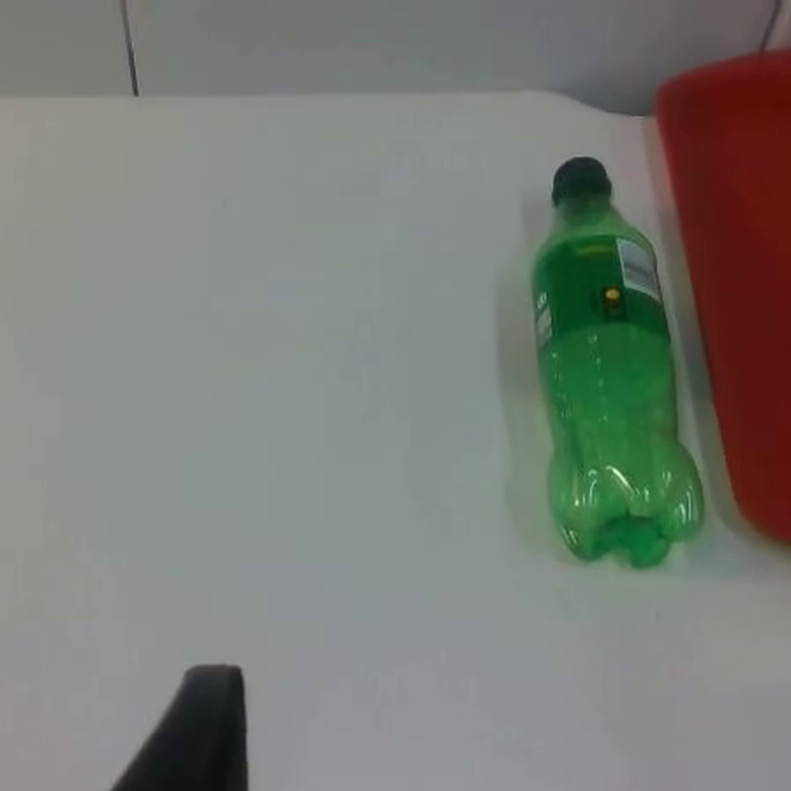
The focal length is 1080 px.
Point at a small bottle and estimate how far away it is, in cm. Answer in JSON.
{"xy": [606, 370], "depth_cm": 48.1}
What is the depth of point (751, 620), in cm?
46.2
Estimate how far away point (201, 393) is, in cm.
54.6
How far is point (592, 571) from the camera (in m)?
0.478
